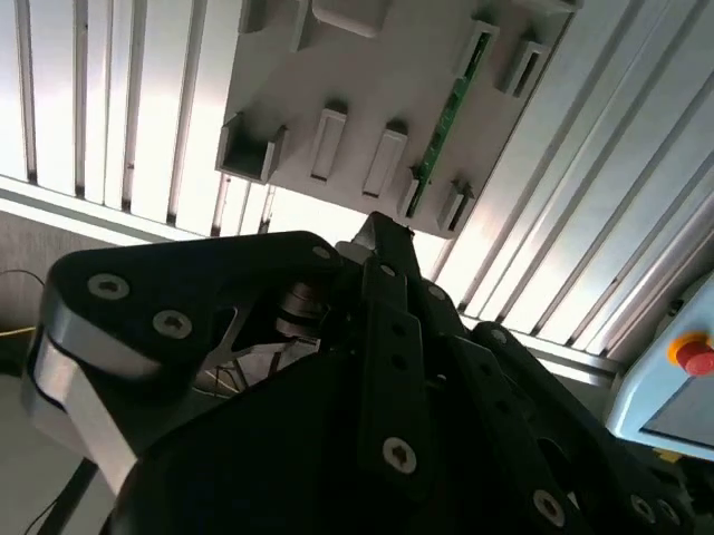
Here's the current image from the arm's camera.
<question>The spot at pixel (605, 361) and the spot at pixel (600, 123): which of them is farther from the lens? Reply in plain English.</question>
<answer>The spot at pixel (605, 361) is the farther one.</answer>
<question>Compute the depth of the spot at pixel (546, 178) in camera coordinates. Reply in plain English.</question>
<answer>Estimated at 35.2cm.</answer>
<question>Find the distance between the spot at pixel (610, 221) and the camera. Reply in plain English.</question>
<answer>Its depth is about 36.8cm.</answer>
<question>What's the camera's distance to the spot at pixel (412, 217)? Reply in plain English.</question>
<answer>34.2cm or so.</answer>
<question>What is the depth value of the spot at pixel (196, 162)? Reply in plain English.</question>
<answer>I'd say 35.9cm.</answer>
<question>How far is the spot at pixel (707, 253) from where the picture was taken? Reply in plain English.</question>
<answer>Approximately 37.8cm.</answer>
